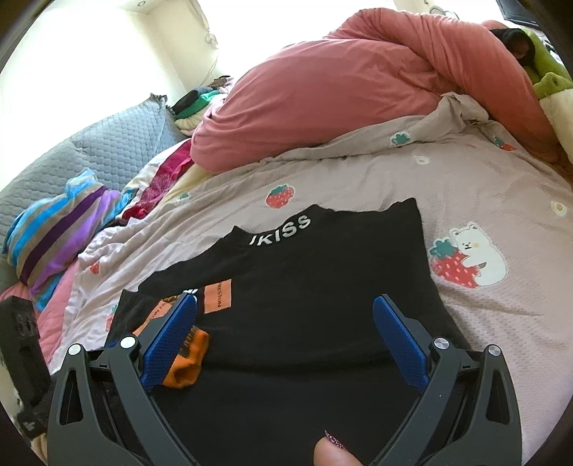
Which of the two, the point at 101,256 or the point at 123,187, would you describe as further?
the point at 123,187

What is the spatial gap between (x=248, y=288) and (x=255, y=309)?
0.114ft

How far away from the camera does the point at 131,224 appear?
559 millimetres

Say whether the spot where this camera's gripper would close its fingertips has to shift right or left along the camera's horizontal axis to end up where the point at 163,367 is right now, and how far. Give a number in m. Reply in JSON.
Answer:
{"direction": "left", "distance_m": 0.053}

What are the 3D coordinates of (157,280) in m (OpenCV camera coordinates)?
(-0.223, 0.079, 0.334)

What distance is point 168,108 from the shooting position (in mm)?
1523

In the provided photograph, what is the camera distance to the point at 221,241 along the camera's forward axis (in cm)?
34.6

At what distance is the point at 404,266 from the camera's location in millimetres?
195

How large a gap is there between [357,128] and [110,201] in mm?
907

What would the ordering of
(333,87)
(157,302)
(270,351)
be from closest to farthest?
(270,351) → (157,302) → (333,87)

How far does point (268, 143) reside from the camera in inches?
19.10

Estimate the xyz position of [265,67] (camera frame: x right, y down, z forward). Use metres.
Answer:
(-0.044, -0.388, 0.400)

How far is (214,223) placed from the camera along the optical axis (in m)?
0.425

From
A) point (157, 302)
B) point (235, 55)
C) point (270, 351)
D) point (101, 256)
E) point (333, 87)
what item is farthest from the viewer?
point (235, 55)

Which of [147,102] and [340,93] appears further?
[147,102]

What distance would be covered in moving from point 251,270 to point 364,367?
186 mm

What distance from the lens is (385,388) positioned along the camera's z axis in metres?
0.125

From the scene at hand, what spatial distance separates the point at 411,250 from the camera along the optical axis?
200 millimetres

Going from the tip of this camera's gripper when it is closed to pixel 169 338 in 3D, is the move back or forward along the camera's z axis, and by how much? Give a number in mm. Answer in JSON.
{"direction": "back", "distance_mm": 48}

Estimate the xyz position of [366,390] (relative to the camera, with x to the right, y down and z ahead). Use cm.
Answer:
(6.3, 11.9, 13.0)

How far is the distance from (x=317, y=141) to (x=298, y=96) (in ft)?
0.356

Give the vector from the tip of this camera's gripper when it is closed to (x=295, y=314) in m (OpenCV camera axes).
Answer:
(0.010, 0.043, 0.082)

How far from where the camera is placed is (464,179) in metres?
0.248

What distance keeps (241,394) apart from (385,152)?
444 mm

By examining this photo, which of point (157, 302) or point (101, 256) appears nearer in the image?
point (157, 302)

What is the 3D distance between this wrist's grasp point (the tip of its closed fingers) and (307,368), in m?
0.087

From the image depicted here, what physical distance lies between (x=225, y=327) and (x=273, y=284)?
0.076 m
